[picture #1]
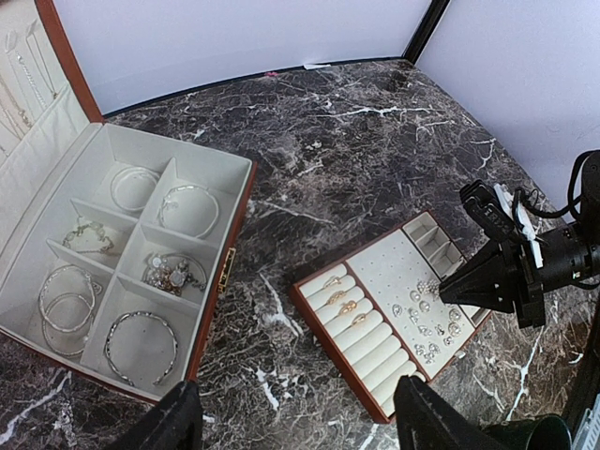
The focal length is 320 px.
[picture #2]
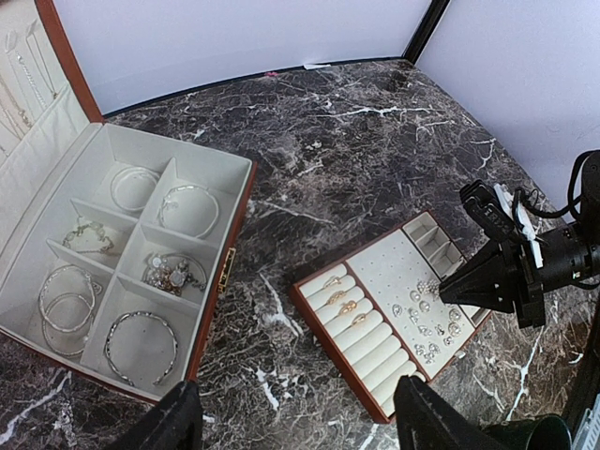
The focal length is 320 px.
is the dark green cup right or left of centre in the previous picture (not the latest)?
right
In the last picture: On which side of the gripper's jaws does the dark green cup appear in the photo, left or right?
right
